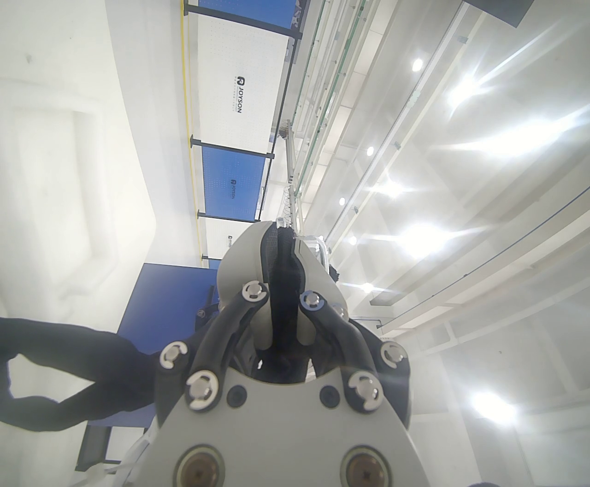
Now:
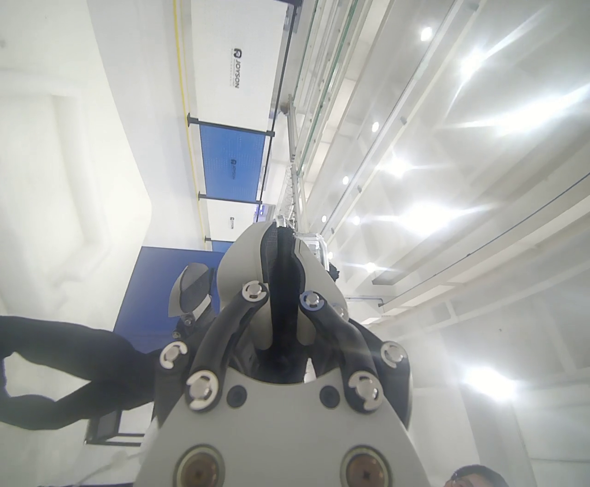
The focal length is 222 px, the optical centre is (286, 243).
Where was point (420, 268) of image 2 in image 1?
[417, 288]
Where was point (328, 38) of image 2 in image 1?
[325, 69]
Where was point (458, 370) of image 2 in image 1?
[459, 394]
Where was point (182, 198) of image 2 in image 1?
[182, 216]
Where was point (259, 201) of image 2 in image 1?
[257, 220]
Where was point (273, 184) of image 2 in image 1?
[271, 204]
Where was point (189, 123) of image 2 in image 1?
[191, 145]
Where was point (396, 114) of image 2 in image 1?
[390, 138]
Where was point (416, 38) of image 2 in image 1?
[408, 68]
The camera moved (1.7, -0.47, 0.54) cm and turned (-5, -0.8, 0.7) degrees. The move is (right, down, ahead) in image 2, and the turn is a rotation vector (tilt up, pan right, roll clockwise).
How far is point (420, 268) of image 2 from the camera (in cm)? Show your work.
Same point in image 1: (417, 288)
Lens distortion: small
Without the rotation = (417, 288) rotated by (5, 0.8, -0.7) degrees = (420, 267)
Shift in y = 267 - 268 = -1 px, too small to triangulate
Depth ≈ 483.3 cm
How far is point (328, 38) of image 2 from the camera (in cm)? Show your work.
Same point in image 1: (325, 69)
Lens distortion: too large to triangulate
Depth ≈ 466.1 cm
